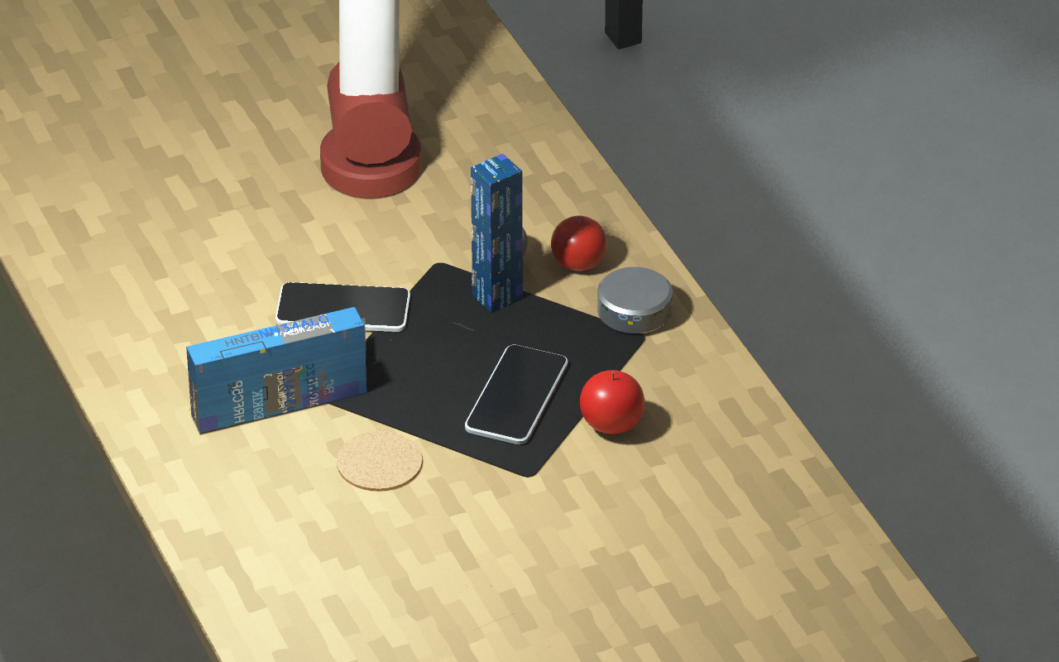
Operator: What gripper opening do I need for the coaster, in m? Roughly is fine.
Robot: 0.1 m
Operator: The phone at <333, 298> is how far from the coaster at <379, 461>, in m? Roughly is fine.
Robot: 0.3 m
